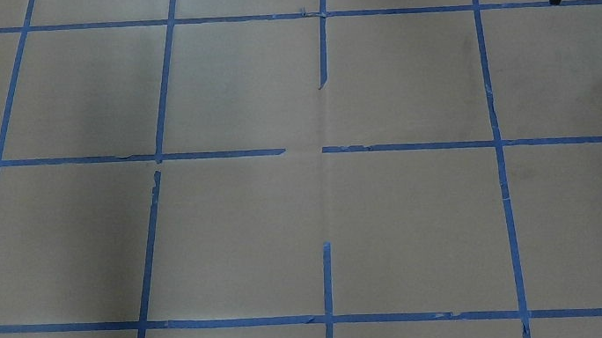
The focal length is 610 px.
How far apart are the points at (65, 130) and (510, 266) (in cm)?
66.4
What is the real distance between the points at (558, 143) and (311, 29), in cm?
40.9
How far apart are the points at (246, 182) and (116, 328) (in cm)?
25.7
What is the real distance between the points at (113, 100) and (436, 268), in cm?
53.8
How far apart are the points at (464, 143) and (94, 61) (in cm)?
58.4
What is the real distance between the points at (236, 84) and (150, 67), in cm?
14.1
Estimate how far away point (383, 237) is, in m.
0.827
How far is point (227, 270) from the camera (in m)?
0.820
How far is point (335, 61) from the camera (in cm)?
94.5
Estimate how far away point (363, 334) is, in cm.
77.4
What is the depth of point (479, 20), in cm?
96.0
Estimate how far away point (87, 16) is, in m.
1.005
